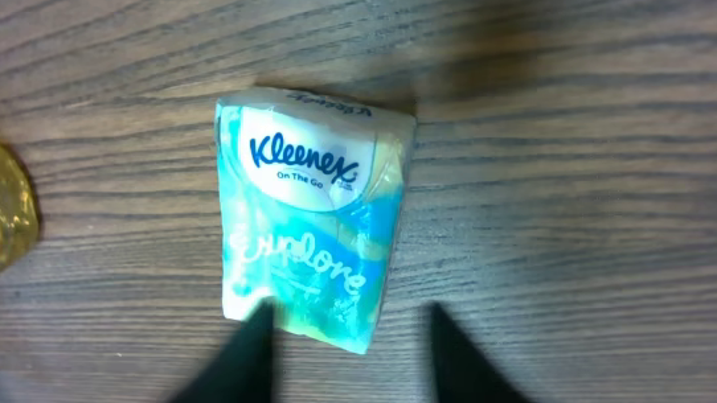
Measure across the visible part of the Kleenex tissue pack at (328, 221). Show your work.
Physical size: about 4.6 cm
Edge pixels: (221, 200), (395, 235)
Size in the image = sqrt((395 - 221)^2 + (235 - 200)^2) = 177 px
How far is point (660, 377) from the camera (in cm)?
15.2
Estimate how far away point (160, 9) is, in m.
0.129
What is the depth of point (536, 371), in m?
0.161
